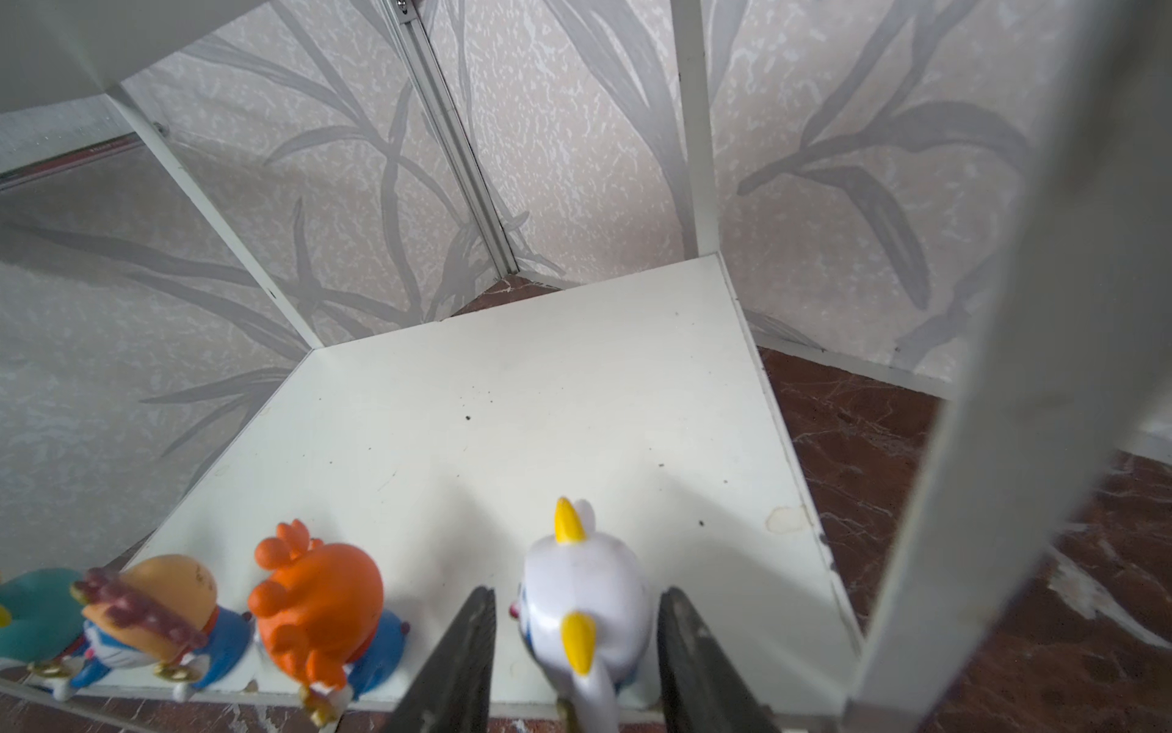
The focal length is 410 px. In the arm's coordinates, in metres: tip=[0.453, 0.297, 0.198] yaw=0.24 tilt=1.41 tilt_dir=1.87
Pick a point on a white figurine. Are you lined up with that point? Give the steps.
White figurine: pixel (586, 572)
Where the gripper would land if lowered straight down: (566, 605)
Error right in the picture ≈ 0.010 m
Error up in the picture ≈ -0.005 m (measured parallel to the ground, though from here the point appears above the landing spot)
Picture right, in the arm's axes = (cos(yaw), sin(yaw)) = (cos(0.24), sin(0.24)) = (0.971, 0.238)
Picture up, in the arm's axes = (-sin(yaw), cos(yaw)) = (-0.238, 0.971)
Move = error right × picture right + error up × picture up = 0.010 × (0.971, 0.238) + (-0.005) × (-0.238, 0.971) = (0.011, -0.002) m
Target = tip + move = (0.453, 0.297) + (0.011, -0.002) = (0.464, 0.295) m
Length of the move = √(0.011² + (-0.002)²) = 0.011 m
Lined up (within 0.02 m)? 0.011 < 0.02, so yes
